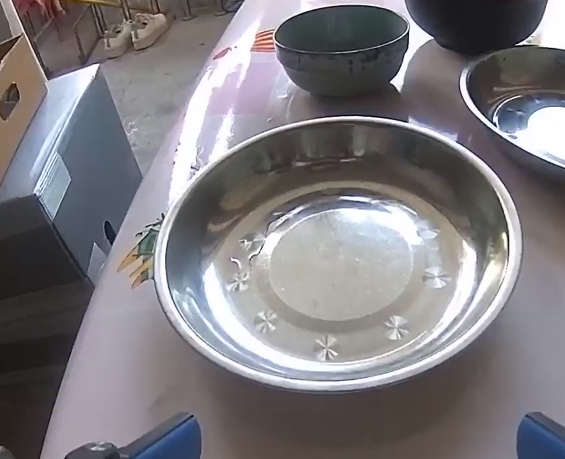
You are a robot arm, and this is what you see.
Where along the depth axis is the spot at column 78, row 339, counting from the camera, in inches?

roughly 11.4 inches

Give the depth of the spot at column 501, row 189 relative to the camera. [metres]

roughly 0.255 metres

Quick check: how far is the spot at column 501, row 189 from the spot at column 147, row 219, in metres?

roughly 0.240 metres

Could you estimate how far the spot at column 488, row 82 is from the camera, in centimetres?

roughly 37.3 centimetres

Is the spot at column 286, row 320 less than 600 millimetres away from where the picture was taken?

yes

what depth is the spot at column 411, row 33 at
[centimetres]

roughly 48.2 centimetres

